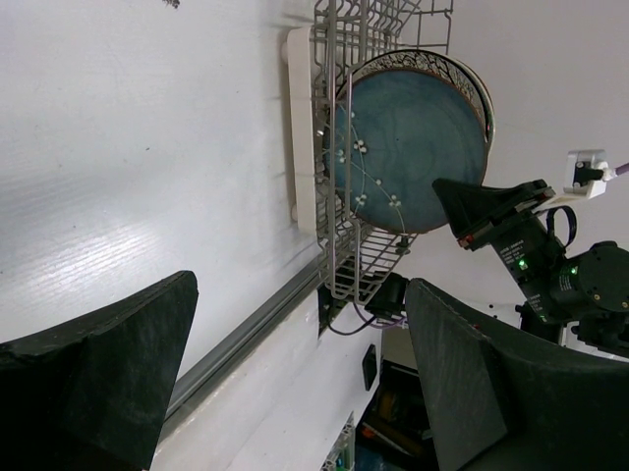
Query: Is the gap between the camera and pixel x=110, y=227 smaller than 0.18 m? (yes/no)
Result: No
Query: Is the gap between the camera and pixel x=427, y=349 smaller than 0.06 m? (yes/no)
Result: No
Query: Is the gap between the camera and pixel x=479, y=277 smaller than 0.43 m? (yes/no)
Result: No
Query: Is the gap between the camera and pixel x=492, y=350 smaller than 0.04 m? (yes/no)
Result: No
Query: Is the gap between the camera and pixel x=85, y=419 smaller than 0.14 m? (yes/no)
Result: Yes
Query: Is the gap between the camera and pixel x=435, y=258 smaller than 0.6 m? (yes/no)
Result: No
